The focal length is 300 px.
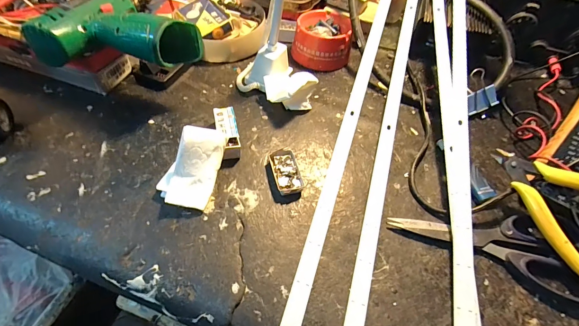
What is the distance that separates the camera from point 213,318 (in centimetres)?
22.9

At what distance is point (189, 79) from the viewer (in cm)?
38.7

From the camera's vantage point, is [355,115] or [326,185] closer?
[326,185]

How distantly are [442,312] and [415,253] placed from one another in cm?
4.8

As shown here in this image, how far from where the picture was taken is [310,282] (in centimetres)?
24.3

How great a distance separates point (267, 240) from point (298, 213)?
40 millimetres

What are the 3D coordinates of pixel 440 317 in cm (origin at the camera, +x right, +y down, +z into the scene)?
(11.9, 12.2, 24.1)

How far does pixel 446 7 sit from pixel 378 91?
15.9 centimetres

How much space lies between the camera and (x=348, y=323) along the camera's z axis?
0.23 m

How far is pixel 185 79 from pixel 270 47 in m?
0.12

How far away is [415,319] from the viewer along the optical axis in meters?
0.24

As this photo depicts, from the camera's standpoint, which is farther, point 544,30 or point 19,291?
point 544,30

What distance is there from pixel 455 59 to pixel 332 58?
0.15 m

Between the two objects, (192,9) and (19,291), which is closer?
(19,291)

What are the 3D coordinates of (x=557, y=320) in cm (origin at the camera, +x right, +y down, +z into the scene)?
(21.6, 12.7, 24.7)

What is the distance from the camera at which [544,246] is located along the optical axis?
273mm

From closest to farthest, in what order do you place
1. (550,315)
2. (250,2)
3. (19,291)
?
(550,315)
(19,291)
(250,2)

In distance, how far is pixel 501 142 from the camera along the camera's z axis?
369 mm

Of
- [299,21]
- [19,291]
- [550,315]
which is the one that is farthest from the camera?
[299,21]

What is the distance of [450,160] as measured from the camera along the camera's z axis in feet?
1.00

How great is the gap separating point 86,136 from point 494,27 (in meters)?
0.53

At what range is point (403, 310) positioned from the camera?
0.795 feet

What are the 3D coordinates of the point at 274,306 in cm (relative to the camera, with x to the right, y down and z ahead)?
(-1.2, 11.1, 23.3)
